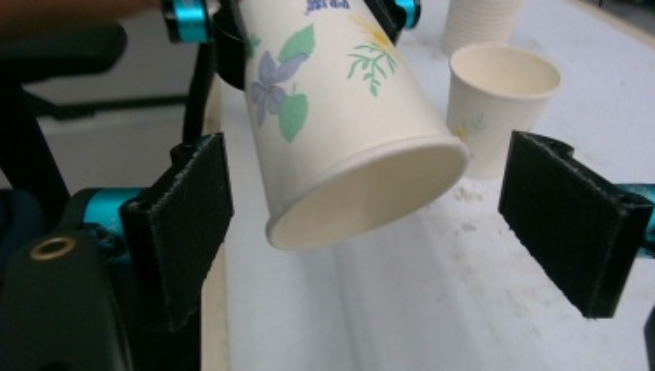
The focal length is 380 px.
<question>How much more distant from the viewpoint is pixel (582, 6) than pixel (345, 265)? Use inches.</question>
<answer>About 11.4 inches.</answer>
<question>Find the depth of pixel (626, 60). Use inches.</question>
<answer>About 16.4 inches.</answer>
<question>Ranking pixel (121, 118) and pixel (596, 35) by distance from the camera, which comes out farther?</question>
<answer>Pixel (121, 118).</answer>
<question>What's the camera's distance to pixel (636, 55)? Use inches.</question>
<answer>About 16.7 inches.</answer>
